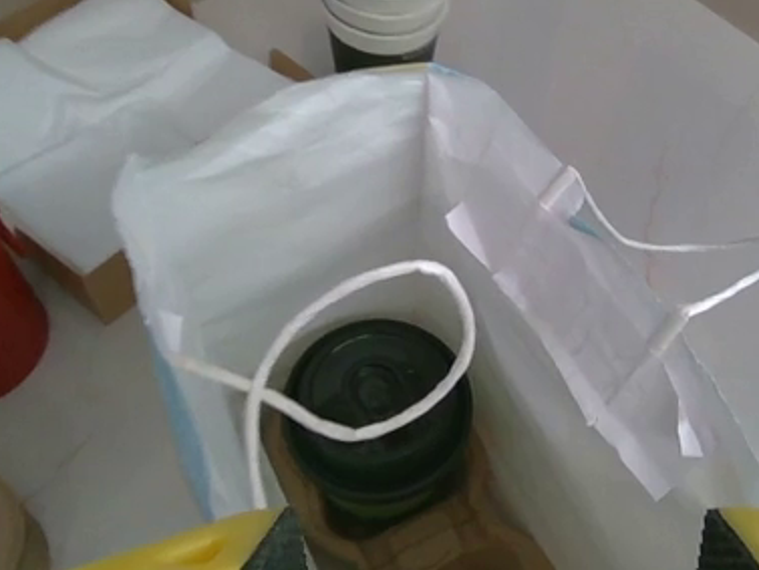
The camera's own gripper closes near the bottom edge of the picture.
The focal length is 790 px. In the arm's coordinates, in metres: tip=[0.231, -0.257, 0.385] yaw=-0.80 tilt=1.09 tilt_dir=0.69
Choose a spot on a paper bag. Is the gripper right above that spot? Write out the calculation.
Paper bag: pixel (244, 174)
Where the gripper would land: below the picture
Error right in the picture ≈ -0.073 m
Error up in the picture ≈ 0.166 m
Picture right, in the arm's axes = (cos(yaw), sin(yaw)) = (cos(-0.80), sin(-0.80)) = (0.697, -0.717)
Picture up, in the arm's axes = (-sin(yaw), cos(yaw)) = (0.717, 0.697)
Move = error right × picture right + error up × picture up = -0.073 × (0.697, -0.717) + 0.166 × (0.717, 0.697) = (0.068, 0.168) m
New position = tip + move = (0.231, -0.257) + (0.068, 0.168) = (0.299, -0.089) m
Length of the move = √(0.068² + 0.168²) = 0.181 m
Lined up (within 0.02 m)? 0.181 ≥ 0.02, so no
